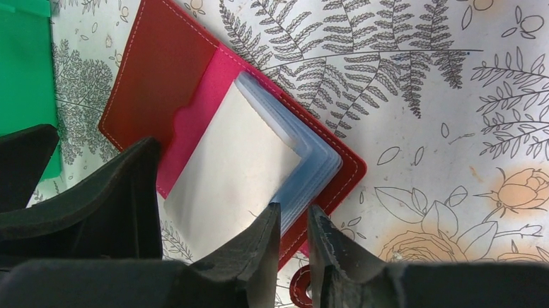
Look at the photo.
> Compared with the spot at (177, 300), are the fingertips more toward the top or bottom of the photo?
top
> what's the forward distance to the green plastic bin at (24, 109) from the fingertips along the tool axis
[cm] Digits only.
8.7
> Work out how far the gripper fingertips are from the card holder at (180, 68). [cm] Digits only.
10.7
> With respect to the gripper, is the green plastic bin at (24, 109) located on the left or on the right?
left
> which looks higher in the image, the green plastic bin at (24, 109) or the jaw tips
the green plastic bin at (24, 109)
